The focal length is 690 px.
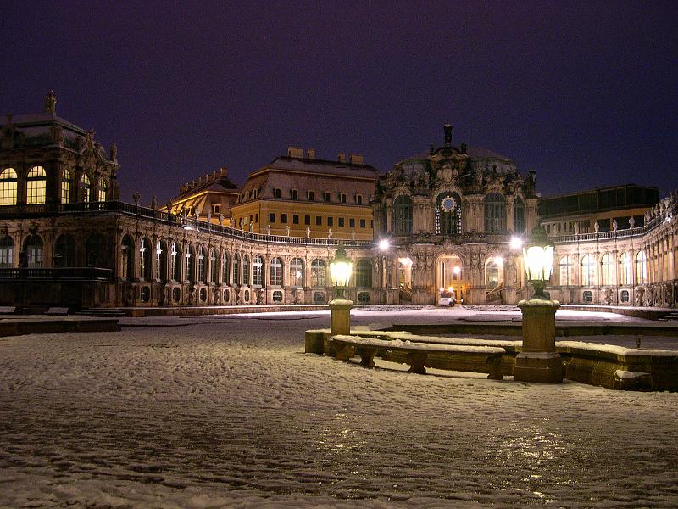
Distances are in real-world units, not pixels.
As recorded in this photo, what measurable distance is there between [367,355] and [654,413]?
868 cm

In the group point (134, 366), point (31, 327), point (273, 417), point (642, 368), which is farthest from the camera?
point (31, 327)

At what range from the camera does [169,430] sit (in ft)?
32.9

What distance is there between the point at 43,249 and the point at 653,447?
6030 centimetres

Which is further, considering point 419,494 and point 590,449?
point 590,449

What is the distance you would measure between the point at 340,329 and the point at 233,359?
3.91 meters

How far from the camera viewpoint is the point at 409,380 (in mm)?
16000

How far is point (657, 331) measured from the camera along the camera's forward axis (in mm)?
29703

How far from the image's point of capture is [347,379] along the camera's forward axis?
1595 centimetres

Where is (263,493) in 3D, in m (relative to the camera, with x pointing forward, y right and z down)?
(7.00, -0.77, 2.42)

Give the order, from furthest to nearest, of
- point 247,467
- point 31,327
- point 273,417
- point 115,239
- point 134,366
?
point 115,239
point 31,327
point 134,366
point 273,417
point 247,467

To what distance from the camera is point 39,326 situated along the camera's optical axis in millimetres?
30922

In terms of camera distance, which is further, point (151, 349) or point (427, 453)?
point (151, 349)

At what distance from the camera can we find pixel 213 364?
18.7 metres

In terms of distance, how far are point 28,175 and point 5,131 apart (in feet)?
18.0

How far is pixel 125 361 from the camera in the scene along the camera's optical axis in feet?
62.4

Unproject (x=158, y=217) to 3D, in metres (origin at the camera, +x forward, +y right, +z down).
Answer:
(63.62, -16.65, -3.39)

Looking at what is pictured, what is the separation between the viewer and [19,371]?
16.7m

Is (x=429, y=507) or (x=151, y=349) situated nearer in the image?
(x=429, y=507)

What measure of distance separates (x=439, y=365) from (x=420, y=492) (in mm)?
11587

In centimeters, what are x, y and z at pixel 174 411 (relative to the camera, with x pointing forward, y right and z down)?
(1166, -278, 264)

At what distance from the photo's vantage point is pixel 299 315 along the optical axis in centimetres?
5534

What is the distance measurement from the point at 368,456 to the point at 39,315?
136 feet
